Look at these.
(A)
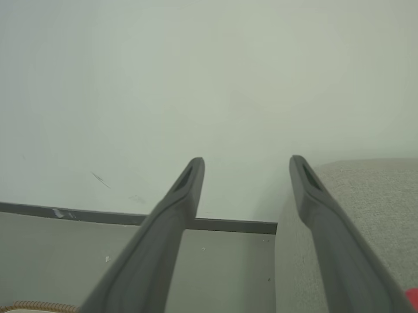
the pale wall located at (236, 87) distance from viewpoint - 37.9 centimetres
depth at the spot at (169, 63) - 37.5 centimetres
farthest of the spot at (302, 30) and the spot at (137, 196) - the spot at (137, 196)
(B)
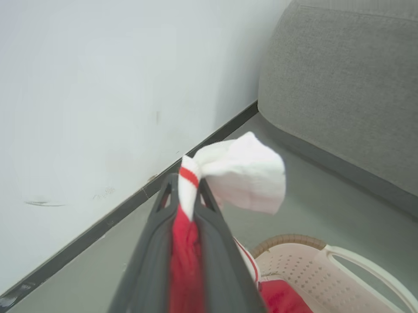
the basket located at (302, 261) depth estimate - 29.3 centimetres
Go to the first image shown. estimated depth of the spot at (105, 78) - 39.5 centimetres
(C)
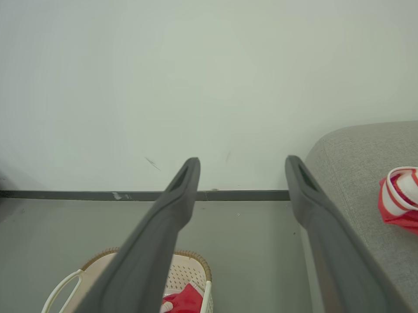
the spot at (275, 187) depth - 60.4 centimetres
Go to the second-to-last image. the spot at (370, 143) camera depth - 33.6 centimetres
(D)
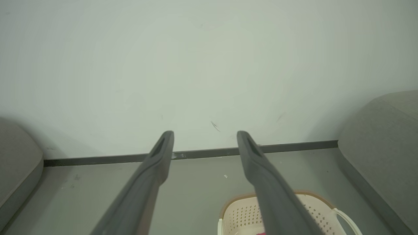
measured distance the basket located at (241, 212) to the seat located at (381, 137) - 43.9 centimetres
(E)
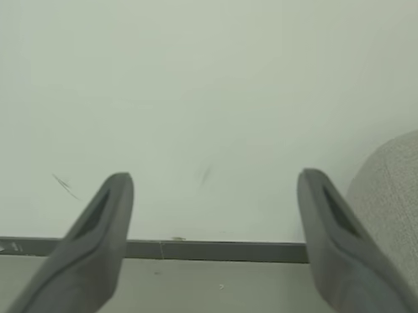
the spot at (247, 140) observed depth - 53.4 centimetres
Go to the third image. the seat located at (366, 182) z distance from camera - 27.0 centimetres
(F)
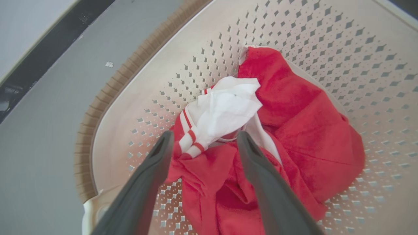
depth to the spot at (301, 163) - 15.4 centimetres
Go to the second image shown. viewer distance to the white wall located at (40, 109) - 25.4 centimetres
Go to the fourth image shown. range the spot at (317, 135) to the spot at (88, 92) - 89.6 centimetres
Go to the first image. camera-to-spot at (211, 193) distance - 47.1 centimetres
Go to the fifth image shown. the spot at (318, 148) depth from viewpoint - 52.8 centimetres
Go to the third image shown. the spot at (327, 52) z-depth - 41.6 centimetres
